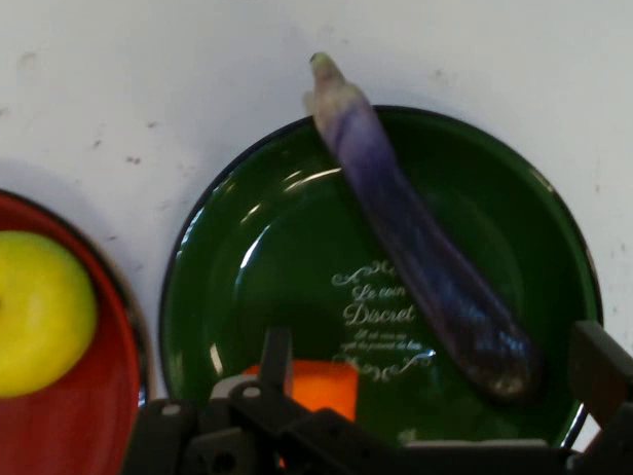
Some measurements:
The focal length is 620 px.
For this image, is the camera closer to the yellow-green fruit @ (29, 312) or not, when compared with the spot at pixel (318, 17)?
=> Yes
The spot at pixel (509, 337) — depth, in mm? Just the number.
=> 310
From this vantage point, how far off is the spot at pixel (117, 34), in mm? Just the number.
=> 393
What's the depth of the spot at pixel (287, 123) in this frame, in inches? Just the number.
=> 14.7
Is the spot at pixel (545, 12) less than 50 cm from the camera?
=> Yes
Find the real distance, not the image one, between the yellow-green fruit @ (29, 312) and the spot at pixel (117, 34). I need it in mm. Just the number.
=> 187
